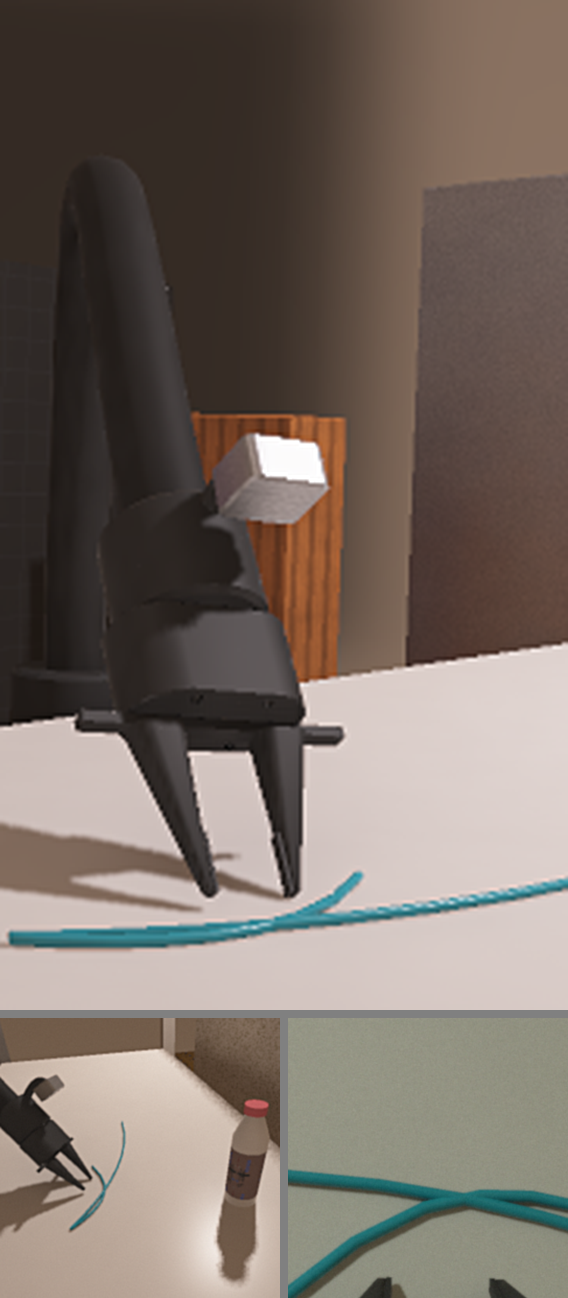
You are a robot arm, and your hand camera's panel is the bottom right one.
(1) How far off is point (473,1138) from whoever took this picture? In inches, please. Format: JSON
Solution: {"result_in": 8}
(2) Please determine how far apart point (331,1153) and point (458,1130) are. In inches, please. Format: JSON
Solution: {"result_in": 2}
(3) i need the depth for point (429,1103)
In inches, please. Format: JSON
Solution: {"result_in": 8}
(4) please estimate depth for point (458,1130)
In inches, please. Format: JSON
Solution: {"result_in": 8}
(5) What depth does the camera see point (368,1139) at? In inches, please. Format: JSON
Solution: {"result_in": 7}
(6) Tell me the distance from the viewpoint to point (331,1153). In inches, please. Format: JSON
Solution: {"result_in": 7}
